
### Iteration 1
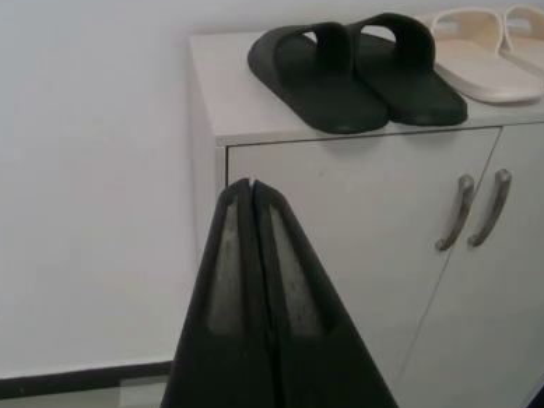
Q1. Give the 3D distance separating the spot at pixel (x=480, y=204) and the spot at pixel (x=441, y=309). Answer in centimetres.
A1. 14.7 centimetres

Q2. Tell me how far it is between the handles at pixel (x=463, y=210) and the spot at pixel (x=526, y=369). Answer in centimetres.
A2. 35.6 centimetres

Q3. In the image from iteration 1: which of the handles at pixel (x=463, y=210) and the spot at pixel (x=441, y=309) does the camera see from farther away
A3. the spot at pixel (x=441, y=309)


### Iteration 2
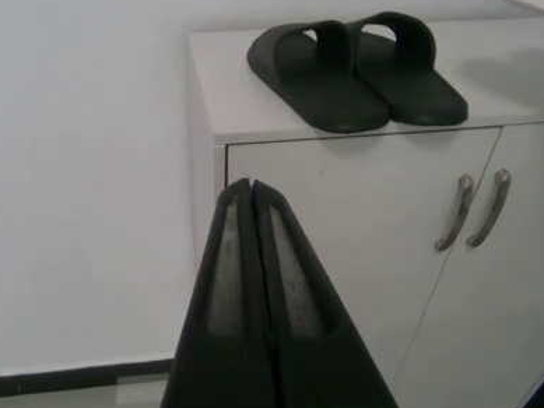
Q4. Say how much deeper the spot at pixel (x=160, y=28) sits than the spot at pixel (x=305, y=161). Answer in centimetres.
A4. 16.8 centimetres

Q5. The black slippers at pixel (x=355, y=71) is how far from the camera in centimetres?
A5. 41.0 centimetres

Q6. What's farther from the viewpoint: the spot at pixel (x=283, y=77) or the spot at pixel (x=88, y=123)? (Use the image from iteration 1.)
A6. the spot at pixel (x=88, y=123)

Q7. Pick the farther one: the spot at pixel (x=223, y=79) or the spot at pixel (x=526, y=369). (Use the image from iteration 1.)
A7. the spot at pixel (x=526, y=369)


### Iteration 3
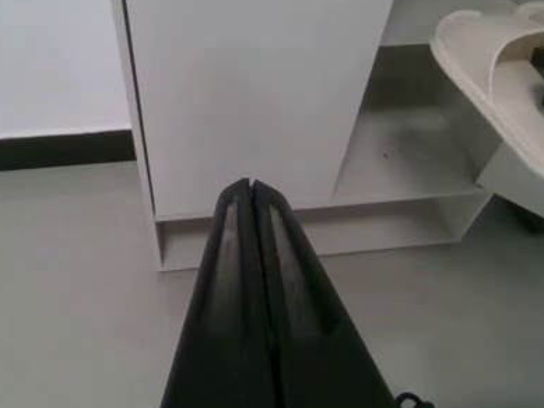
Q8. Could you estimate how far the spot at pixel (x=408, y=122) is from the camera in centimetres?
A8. 69.4 centimetres

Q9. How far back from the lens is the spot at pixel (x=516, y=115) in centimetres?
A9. 35.7 centimetres

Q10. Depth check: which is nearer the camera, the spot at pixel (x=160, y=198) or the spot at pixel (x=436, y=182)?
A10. the spot at pixel (x=160, y=198)

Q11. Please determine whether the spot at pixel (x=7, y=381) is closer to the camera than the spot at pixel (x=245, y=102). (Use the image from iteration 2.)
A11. no

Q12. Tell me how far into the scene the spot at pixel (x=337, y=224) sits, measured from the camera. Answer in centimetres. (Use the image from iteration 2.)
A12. 40.8 centimetres

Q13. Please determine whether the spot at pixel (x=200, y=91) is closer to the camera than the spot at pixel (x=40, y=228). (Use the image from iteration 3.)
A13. yes

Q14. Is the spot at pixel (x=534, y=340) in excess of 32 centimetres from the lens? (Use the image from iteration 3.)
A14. yes

